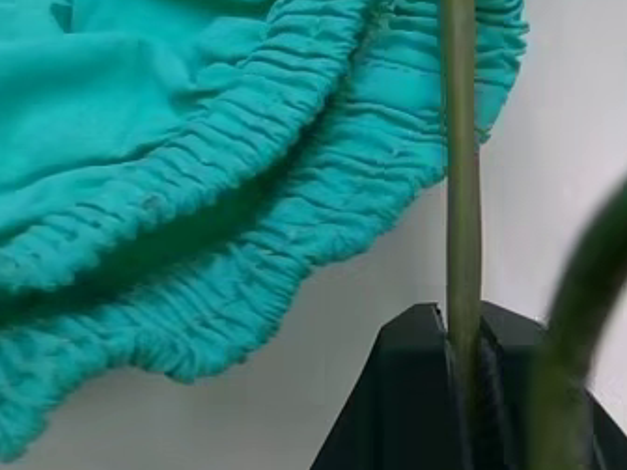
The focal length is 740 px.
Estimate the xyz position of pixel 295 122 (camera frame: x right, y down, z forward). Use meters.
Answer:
(-0.002, -0.014, 0.094)

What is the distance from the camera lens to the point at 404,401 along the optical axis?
2.73 inches

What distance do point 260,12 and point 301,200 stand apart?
1.34 inches

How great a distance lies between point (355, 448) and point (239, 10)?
0.07 m

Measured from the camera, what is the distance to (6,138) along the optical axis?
0.345 feet

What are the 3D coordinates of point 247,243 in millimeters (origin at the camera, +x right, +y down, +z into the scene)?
(-8, 1, 95)

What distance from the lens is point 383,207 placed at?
3.68 inches

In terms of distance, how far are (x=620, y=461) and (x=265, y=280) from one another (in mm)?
47

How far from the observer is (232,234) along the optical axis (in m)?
0.10

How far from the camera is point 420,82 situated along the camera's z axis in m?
0.10

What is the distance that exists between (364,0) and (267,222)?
3.2 cm

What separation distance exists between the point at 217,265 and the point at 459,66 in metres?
0.04

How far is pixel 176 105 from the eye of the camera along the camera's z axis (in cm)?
10.9

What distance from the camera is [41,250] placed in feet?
0.27

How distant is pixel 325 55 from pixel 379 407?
48 millimetres

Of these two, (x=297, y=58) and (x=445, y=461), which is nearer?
(x=445, y=461)

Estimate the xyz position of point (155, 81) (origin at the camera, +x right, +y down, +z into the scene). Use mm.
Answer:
(-23, -23, 111)

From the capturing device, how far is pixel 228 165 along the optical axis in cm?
9.3

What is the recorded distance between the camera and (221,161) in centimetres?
9.4

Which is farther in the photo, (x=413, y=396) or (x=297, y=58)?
(x=297, y=58)
